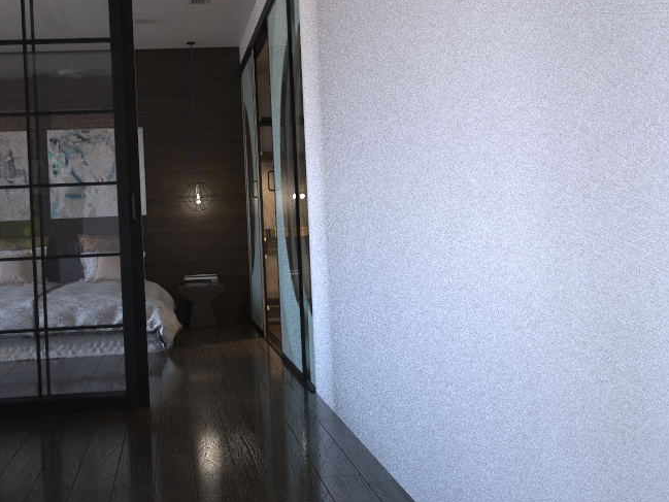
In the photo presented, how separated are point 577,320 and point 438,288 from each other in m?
0.90

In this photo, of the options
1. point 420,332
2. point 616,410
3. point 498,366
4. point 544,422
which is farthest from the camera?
point 420,332

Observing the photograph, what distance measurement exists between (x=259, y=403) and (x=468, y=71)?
2.87m

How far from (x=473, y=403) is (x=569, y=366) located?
61cm

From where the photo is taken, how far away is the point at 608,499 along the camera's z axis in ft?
5.53

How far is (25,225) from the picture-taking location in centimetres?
463

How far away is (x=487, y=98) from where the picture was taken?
7.16ft

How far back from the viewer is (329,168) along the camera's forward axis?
4.32 meters

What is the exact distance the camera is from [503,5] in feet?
6.73

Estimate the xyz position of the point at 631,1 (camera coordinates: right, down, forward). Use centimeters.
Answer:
(48, -40, 151)

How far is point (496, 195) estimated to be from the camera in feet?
7.08

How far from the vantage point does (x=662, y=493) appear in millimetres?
1502

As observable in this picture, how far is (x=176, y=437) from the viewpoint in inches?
160

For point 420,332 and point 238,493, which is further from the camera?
point 238,493

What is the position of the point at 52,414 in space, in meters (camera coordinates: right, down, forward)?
(-1.46, 0.85, 4.65)

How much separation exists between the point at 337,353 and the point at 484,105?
2.32 m

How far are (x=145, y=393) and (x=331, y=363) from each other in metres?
1.03

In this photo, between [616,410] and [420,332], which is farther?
[420,332]

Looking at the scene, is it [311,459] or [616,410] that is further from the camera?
[311,459]

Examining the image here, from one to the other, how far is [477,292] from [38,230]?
9.83 ft

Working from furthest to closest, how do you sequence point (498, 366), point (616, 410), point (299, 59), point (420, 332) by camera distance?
point (299, 59) > point (420, 332) > point (498, 366) > point (616, 410)

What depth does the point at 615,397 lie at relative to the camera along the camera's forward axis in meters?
1.64

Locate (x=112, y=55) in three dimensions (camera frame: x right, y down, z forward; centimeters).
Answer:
(-115, -102, 467)
